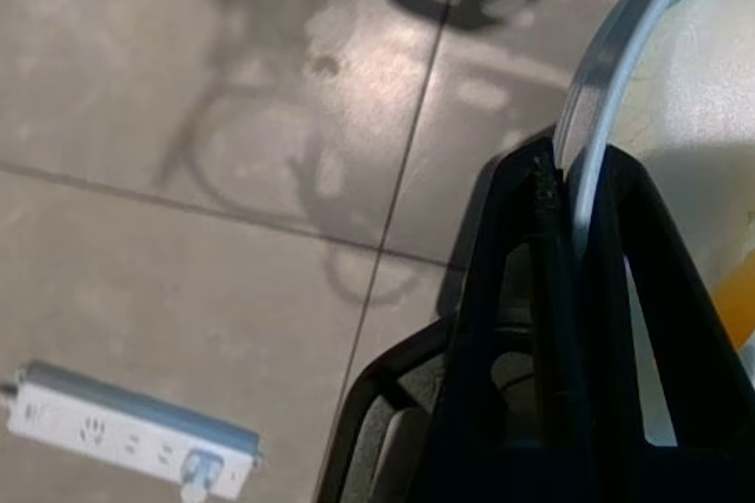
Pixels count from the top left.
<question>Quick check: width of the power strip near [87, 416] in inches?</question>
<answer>2.7</answer>
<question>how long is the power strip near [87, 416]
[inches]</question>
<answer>8.4</answer>
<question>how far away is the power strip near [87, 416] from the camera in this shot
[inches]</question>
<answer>31.4</answer>
